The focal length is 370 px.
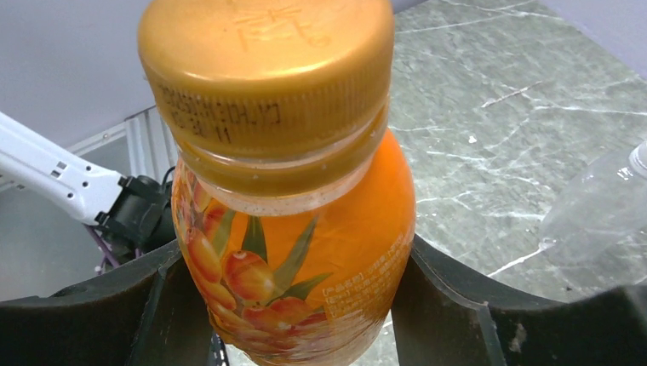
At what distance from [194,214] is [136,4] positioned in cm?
61.3

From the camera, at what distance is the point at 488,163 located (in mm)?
528

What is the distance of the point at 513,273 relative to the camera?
0.45m

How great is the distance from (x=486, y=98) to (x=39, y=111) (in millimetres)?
755

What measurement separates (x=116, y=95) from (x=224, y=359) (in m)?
0.50

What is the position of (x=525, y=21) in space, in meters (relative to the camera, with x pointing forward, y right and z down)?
(0.647, 0.358, -0.285)

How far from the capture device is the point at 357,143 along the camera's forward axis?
0.201 feet

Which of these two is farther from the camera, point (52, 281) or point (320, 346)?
point (52, 281)

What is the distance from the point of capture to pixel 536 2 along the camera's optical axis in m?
0.67

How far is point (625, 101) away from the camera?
535mm

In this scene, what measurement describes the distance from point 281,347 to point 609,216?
36.2 cm

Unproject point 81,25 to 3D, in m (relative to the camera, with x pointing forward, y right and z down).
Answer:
(0.547, -0.367, -0.238)

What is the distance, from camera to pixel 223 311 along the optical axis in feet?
0.29

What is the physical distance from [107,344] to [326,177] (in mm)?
49

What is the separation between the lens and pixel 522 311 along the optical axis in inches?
1.85

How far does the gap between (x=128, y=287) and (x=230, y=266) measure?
0.86 inches

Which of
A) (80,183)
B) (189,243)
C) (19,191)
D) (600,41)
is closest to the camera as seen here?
(189,243)

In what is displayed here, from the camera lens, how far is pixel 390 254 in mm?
86

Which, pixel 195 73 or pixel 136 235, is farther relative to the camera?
pixel 136 235

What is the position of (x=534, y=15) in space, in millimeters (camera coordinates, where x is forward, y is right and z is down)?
(650, 375, -298)

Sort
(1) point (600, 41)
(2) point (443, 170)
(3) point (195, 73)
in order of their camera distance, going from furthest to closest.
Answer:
1. (1) point (600, 41)
2. (2) point (443, 170)
3. (3) point (195, 73)

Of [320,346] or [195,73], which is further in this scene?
[320,346]

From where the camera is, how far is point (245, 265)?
2.92 inches
